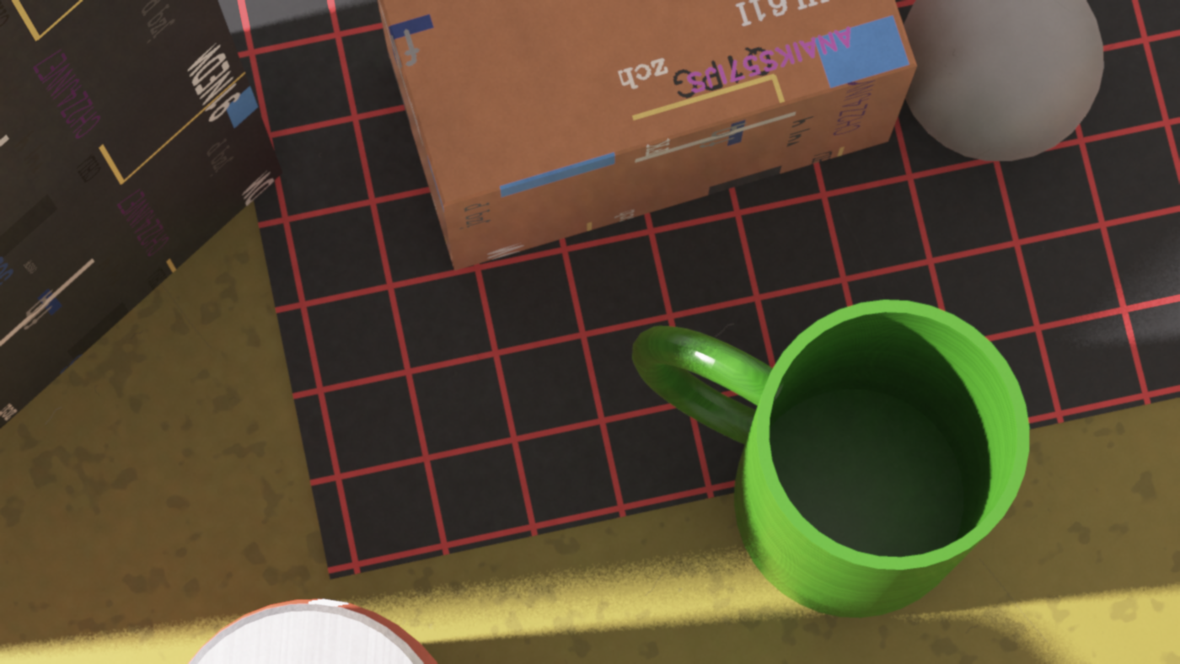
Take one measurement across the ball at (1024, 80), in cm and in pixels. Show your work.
Physical span ≈ 5.1 cm
Edges: (912, 80), (1100, 80)
Span in the image = 1100 - 912 = 188 px
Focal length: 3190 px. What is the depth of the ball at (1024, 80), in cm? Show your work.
Depth = focal length · physical span / span in the image = 3190 · 5.1 / 188 = 86.5 cm
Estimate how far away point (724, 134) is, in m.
0.839
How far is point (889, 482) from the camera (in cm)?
88.6
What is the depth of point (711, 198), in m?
0.905
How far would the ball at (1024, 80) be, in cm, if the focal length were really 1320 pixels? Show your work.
Depth = focal length · physical span / span in the image = 1320 · 5.1 / 188 = 35.8 cm
